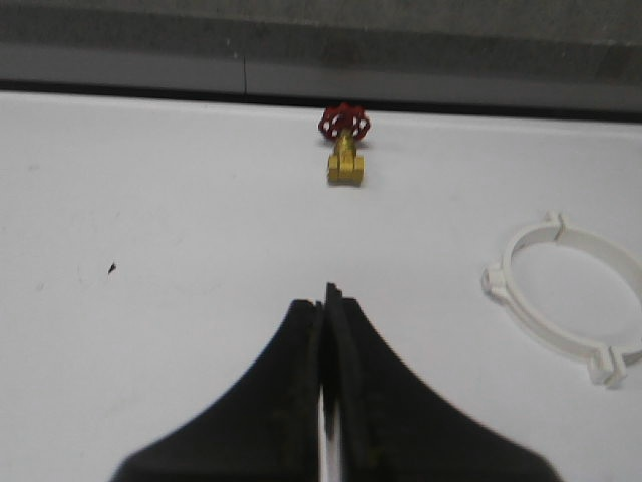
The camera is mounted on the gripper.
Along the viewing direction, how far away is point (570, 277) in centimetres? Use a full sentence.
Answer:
As far as I can tell, point (570, 277) is 41.8 centimetres from the camera.
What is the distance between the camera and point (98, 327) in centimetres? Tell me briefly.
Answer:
The distance between the lens and point (98, 327) is 35.4 centimetres.
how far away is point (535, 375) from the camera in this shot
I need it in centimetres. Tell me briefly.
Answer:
Point (535, 375) is at a depth of 35.2 centimetres.
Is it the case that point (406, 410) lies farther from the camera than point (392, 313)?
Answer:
no
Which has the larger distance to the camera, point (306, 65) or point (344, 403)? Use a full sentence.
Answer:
Measured from the camera, the farther of point (306, 65) and point (344, 403) is point (306, 65).
